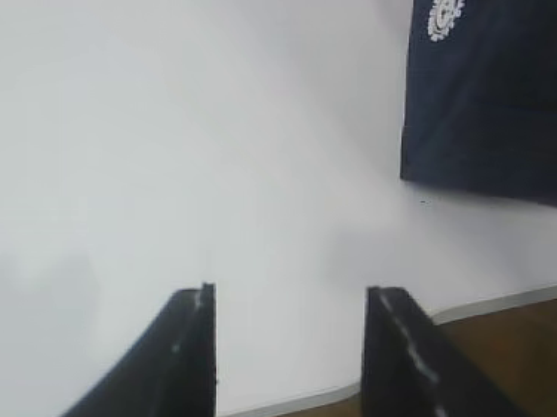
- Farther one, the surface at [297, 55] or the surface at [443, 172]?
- the surface at [297, 55]
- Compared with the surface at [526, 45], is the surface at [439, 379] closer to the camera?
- yes
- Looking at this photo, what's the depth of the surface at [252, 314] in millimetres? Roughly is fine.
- approx. 360 mm
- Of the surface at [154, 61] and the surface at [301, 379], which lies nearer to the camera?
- the surface at [301, 379]
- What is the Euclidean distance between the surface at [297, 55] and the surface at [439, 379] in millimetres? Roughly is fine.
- approx. 375 mm
